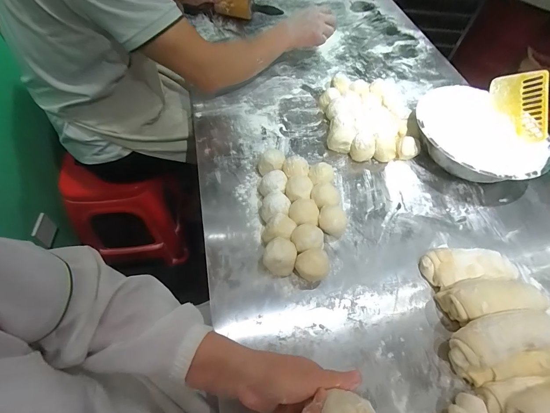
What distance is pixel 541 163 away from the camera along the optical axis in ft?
1.967

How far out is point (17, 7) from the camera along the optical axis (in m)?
0.543

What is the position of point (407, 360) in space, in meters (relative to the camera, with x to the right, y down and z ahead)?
(0.200, 0.233, 0.452)

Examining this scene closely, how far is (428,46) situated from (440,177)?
576 mm

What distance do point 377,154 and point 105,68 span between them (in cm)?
62.6

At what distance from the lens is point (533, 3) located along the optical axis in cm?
146.0

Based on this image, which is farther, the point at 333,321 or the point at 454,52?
the point at 454,52

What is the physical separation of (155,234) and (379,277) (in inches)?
35.31

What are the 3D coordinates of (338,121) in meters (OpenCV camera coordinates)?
(0.142, -0.192, 0.670)

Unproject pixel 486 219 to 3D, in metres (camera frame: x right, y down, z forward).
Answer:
(0.425, 0.027, 0.602)

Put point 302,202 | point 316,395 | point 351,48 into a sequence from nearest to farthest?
point 316,395, point 302,202, point 351,48

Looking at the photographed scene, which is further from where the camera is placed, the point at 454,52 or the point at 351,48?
the point at 454,52

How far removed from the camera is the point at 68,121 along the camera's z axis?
28.54 inches

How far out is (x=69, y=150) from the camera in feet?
2.620

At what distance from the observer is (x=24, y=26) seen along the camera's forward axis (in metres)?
0.567

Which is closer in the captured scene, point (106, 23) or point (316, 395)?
point (316, 395)

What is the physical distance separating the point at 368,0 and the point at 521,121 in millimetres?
789

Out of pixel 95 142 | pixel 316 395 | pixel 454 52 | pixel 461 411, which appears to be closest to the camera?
pixel 316 395

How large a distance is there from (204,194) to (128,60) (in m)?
0.357

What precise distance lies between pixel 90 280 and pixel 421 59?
104.5cm

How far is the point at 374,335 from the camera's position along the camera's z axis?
1.532 feet

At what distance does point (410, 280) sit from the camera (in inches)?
20.40

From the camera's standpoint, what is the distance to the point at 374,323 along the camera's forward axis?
47.6 centimetres
